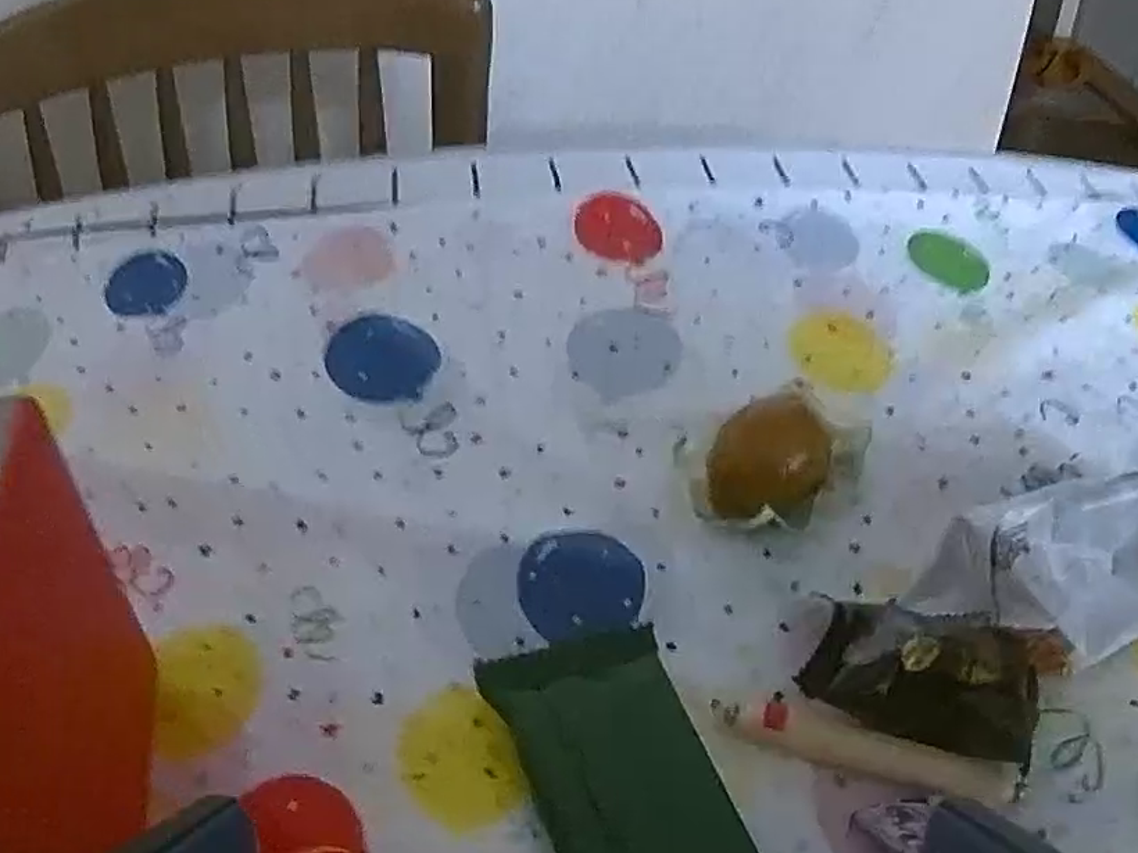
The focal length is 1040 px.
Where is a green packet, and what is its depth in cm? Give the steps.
Location: (651, 838)
Opposite edges: (538, 811), (701, 745)
Size in the image = sqrt((701 - 538)^2 + (811 - 745)^2) = 176 px
Real size ≈ 4.7 cm
Distance = focal length * real size / size in the image = 1040 * 4.7 / 176 = 27.8 cm
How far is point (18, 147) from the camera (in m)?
0.668
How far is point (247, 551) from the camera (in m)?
0.318
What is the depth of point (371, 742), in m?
0.276
